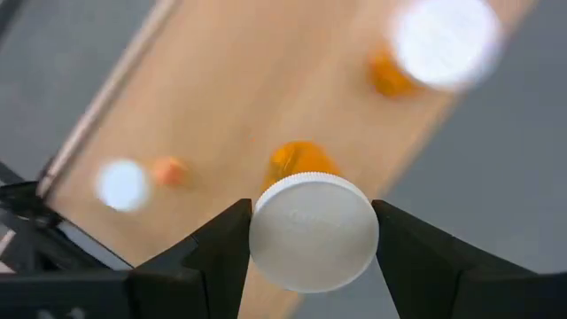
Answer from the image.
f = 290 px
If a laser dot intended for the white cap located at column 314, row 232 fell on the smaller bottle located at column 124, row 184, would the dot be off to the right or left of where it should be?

Left

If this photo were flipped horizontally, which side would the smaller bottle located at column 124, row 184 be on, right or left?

Right

